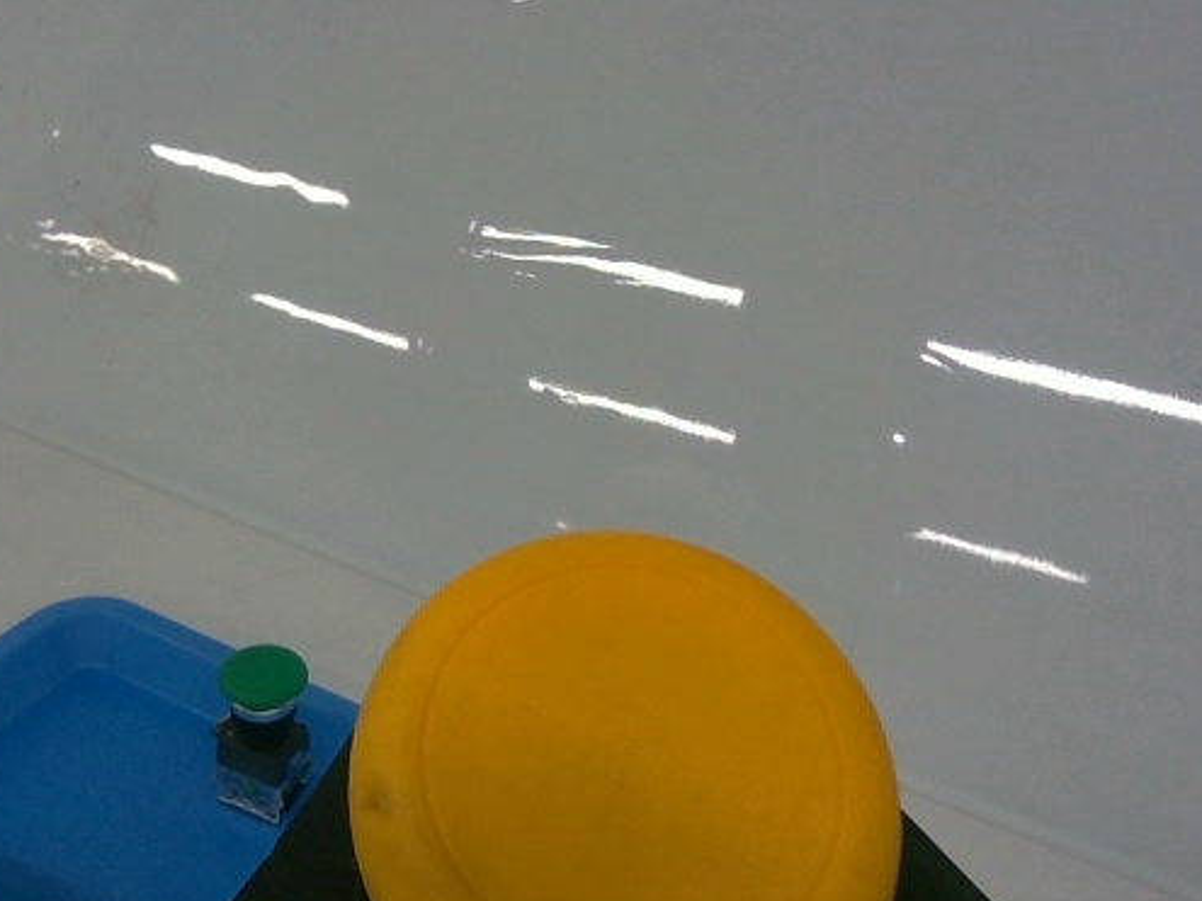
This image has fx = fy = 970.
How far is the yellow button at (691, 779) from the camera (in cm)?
6.6
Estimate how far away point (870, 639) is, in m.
0.533
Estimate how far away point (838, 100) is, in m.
0.538
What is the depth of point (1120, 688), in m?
0.491
